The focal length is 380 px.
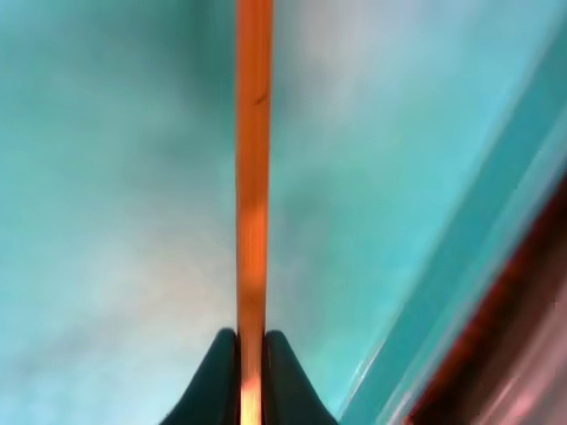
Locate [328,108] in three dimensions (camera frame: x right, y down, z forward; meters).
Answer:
(0.015, -0.035, 0.131)

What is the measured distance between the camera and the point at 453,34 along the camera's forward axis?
0.126 m

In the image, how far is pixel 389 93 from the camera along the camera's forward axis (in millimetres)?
131

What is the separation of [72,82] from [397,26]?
0.107 m

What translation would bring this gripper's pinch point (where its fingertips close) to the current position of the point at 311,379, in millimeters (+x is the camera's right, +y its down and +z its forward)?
(21, 41, 80)

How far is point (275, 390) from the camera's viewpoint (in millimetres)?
64

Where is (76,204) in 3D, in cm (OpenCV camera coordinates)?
(-7.7, -0.3, 13.7)

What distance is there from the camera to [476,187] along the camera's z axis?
0.474 feet

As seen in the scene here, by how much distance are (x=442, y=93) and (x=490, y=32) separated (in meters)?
0.022

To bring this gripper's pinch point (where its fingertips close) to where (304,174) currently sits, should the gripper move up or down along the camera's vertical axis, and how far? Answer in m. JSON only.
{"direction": "up", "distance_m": 0.048}

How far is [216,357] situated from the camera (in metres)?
0.077

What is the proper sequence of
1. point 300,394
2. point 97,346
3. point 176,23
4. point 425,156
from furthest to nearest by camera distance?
point 97,346 → point 425,156 → point 176,23 → point 300,394

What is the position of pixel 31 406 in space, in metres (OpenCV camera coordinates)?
(-0.121, 0.094, 0.173)

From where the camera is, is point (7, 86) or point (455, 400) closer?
point (7, 86)

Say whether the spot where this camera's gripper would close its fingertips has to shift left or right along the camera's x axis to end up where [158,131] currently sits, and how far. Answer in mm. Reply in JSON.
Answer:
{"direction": "left", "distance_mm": 34}

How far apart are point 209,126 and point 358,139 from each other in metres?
0.052

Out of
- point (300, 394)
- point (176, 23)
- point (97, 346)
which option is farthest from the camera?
point (97, 346)

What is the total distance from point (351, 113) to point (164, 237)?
82mm

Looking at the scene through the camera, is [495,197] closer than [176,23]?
No

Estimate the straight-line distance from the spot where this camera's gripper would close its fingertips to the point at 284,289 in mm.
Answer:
62

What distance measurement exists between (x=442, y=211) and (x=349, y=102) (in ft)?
0.180

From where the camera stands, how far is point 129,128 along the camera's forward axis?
0.128 m

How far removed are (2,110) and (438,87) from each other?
147mm

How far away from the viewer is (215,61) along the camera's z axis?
122 millimetres

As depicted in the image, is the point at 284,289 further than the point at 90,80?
Yes

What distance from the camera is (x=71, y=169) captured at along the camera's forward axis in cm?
13.1

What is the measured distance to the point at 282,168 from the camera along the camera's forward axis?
137mm
